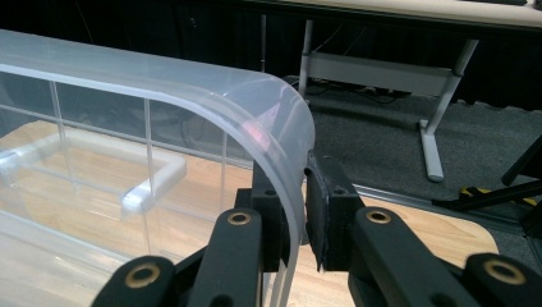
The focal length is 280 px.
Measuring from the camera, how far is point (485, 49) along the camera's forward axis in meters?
1.62

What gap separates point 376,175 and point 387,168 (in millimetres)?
91

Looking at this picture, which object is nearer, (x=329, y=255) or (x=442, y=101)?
(x=329, y=255)

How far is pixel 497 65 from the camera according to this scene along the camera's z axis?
1668mm

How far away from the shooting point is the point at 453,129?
1645 millimetres

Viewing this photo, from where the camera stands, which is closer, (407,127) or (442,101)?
(442,101)

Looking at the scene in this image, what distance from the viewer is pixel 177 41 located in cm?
136.7

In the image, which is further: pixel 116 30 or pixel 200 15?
pixel 200 15

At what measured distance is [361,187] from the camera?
129.7cm

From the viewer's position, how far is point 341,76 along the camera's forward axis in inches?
60.52

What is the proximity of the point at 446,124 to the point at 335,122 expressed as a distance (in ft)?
2.24

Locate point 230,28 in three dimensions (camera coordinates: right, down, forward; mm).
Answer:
(-270, -868, 1912)

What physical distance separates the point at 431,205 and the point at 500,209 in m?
0.28

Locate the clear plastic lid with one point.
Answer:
(192,90)

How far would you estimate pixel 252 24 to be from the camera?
1865 millimetres

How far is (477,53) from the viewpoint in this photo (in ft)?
5.39

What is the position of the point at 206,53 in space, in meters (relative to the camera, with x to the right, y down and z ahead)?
(-0.383, -0.612, 1.674)

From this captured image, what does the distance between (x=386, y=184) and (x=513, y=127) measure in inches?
40.98
